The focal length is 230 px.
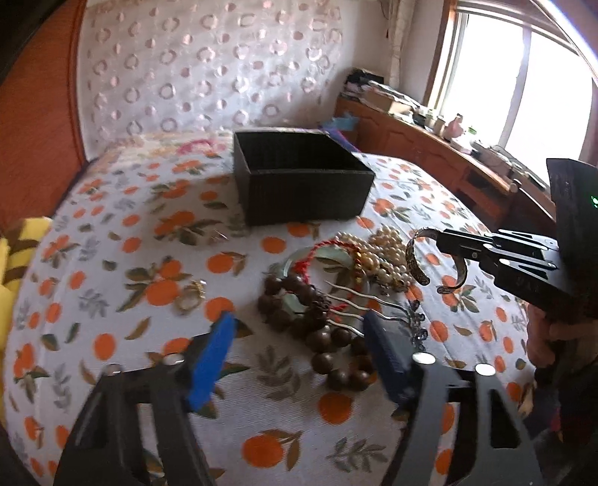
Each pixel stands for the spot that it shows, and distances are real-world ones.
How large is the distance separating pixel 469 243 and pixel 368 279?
9.2 cm

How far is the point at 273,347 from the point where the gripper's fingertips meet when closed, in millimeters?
29

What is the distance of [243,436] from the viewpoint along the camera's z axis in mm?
93

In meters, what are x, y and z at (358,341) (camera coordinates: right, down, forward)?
(0.039, 0.056, 0.137)

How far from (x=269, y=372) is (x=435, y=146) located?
1.546 meters

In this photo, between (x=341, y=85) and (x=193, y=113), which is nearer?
(x=193, y=113)

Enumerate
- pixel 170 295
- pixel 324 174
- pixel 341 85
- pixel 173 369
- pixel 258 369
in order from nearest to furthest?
1. pixel 173 369
2. pixel 258 369
3. pixel 170 295
4. pixel 324 174
5. pixel 341 85

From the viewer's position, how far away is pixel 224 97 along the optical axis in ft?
5.135

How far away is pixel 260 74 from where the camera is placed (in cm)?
152.3

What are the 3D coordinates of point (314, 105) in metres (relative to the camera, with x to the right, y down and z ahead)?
(0.153, -1.429, 1.864)

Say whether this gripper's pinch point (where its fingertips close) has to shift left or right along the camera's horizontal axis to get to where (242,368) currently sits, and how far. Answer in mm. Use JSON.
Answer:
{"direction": "left", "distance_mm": 34}

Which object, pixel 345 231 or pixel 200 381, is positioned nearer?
pixel 200 381

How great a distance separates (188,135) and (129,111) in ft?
3.134

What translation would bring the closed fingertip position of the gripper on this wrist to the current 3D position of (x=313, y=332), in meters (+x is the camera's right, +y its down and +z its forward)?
(0.009, 0.012, 0.003)

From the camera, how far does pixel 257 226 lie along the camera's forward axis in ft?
0.701

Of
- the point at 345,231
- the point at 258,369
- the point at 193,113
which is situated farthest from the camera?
the point at 193,113

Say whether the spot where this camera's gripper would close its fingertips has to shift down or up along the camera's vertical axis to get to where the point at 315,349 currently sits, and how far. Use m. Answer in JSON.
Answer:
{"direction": "down", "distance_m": 0.024}

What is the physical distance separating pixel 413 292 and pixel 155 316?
0.209m

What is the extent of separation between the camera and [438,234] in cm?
17.4

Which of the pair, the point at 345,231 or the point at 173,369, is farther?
the point at 345,231

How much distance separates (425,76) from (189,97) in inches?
80.09

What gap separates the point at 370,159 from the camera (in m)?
0.404

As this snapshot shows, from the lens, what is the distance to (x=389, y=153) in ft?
5.030

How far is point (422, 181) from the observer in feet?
1.269

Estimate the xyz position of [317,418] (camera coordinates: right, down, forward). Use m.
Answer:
(0.010, 0.093, 0.107)

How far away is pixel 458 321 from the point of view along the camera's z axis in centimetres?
16.7

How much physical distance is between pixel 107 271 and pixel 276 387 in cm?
16.7
